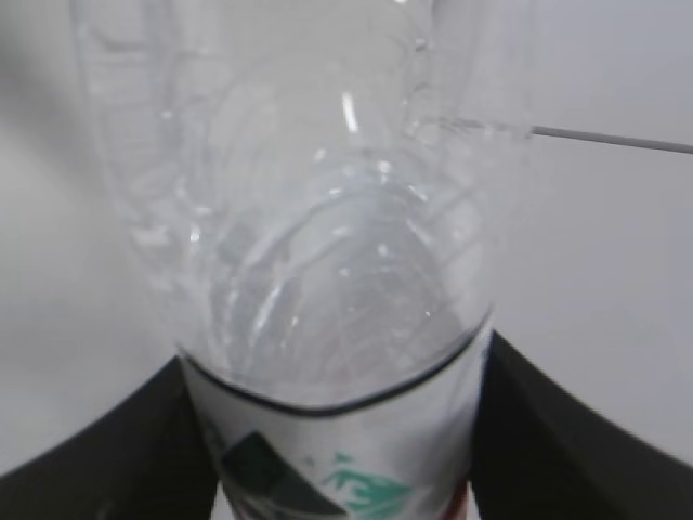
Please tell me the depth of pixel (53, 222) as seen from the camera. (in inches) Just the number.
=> 8.5
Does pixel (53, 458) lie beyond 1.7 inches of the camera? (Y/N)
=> Y
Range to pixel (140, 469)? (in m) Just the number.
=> 0.067
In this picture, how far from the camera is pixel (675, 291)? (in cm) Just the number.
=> 38.0
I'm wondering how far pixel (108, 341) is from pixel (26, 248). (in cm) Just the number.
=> 6.3
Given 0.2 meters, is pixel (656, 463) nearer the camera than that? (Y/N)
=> Y
